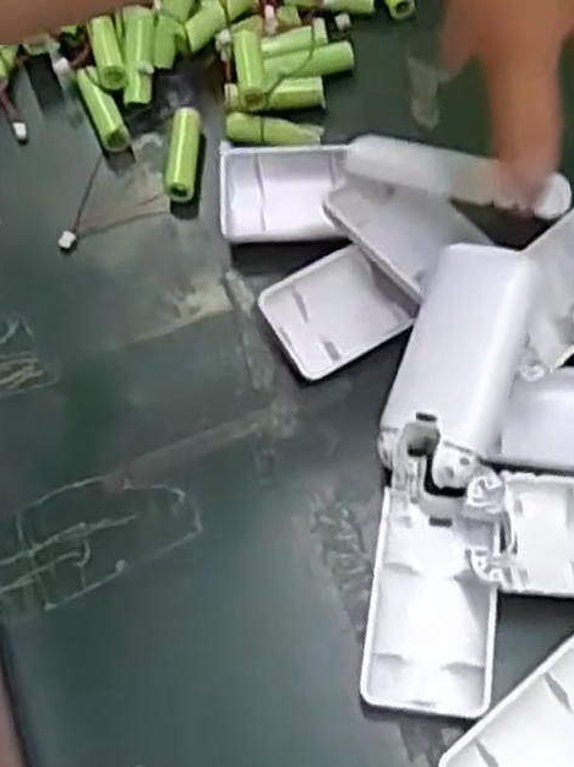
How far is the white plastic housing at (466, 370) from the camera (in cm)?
37.5
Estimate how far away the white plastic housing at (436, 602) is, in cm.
36.1
